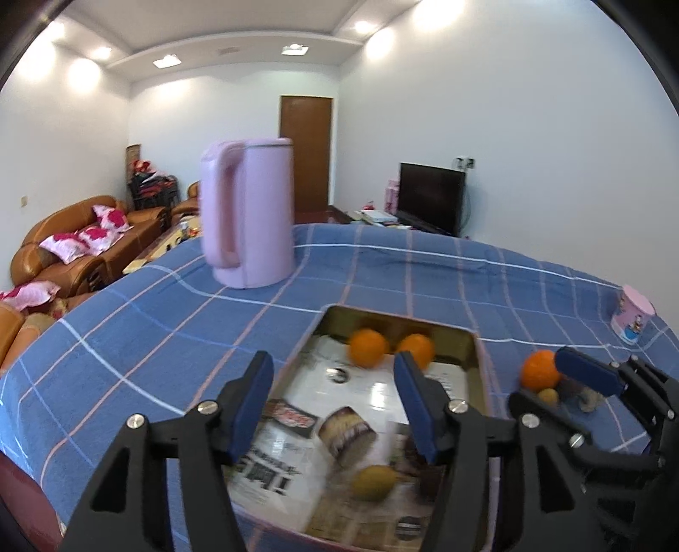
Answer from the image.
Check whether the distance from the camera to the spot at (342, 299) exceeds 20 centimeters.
yep
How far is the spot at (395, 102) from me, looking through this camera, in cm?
The z-distance from the camera to the spot at (395, 102) is 205.6 centimeters.
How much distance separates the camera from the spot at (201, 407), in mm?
Measured from the camera, the spot at (201, 407) is 72 millimeters away.
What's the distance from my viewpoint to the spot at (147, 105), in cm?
Relative to the camera, the spot at (147, 105) sits at a depth of 252.4 centimeters.
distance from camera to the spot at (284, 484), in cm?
The spot at (284, 484) appears at a camera distance of 13.0 centimeters.
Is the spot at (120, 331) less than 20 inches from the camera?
yep
